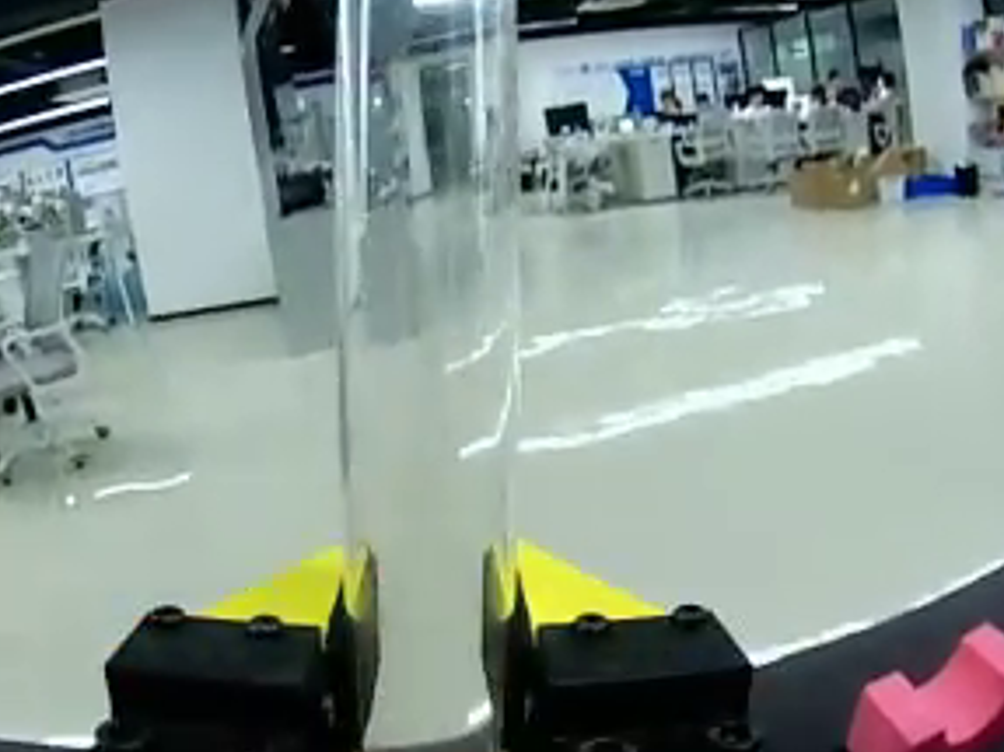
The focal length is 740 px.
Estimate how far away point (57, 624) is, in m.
1.60
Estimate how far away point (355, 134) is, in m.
0.09
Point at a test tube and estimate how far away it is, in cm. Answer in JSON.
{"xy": [421, 71], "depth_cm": 9.3}
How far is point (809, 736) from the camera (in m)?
0.26
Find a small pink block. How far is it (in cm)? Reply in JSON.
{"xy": [911, 729], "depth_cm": 20.6}
